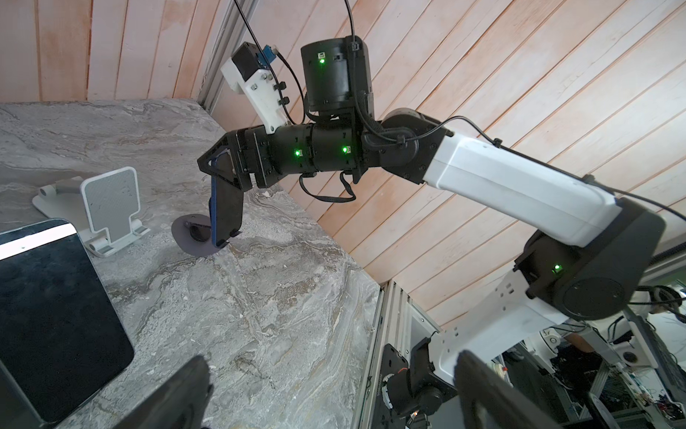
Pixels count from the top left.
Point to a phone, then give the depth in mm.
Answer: (226, 210), 360 millimetres
